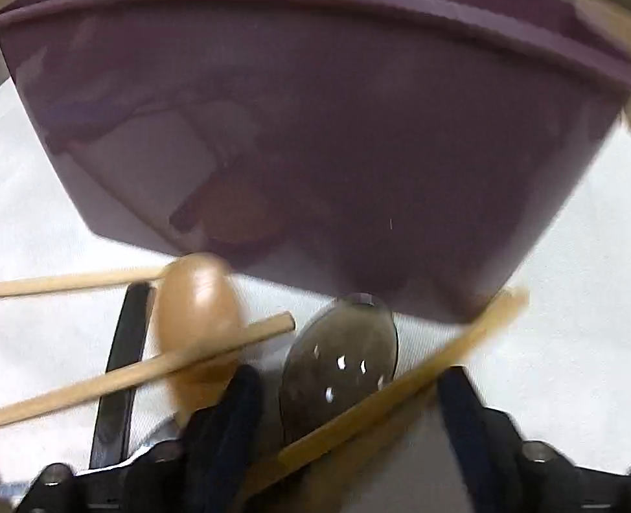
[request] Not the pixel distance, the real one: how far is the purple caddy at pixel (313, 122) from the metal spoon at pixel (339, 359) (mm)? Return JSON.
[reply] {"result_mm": 68}
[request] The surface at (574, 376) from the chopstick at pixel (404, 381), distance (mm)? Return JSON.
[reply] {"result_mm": 70}
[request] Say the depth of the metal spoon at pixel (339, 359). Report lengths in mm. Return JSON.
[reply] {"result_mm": 116}
